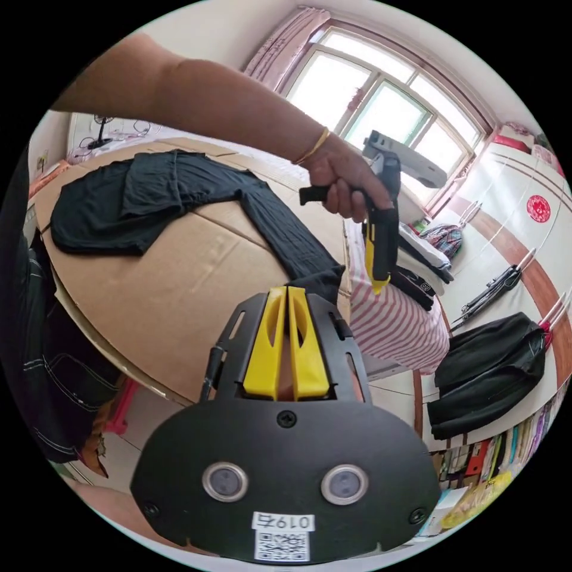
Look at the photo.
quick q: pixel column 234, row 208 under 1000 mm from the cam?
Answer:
yes
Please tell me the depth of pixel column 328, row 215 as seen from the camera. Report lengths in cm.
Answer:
75.2 cm
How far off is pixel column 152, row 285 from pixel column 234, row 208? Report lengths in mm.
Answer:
330 mm
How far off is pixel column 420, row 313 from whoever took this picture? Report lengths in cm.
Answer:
62.3 cm
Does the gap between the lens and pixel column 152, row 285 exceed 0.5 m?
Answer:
no
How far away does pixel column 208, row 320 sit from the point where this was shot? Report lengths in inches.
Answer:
8.8 in
